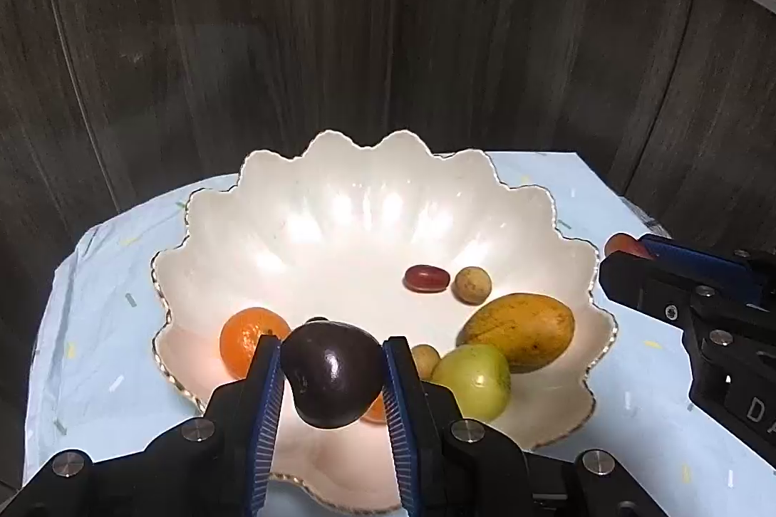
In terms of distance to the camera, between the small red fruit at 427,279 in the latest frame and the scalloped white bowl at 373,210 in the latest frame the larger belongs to the scalloped white bowl.
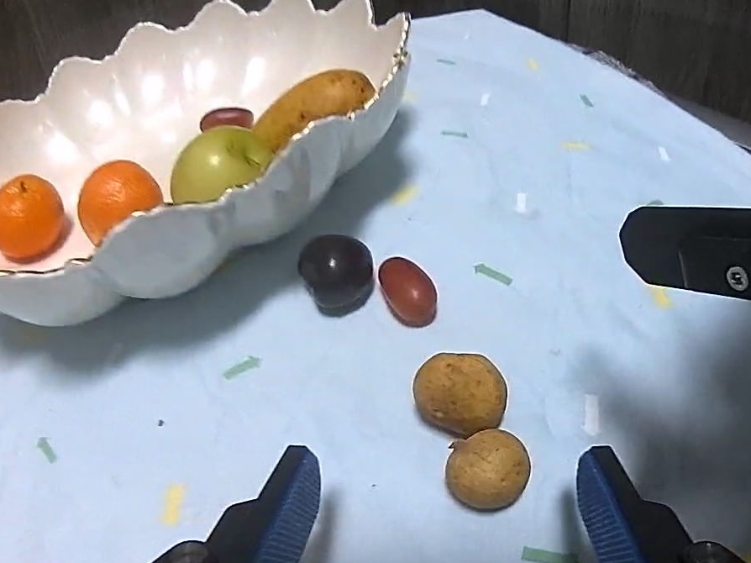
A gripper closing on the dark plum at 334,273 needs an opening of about 2.7 cm.
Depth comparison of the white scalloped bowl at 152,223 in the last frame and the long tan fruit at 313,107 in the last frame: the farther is the long tan fruit.
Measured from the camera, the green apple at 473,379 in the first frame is 21.6 cm away.
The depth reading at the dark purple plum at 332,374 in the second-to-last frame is 10.2 cm.
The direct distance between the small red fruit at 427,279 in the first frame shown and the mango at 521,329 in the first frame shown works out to 8.2 cm.
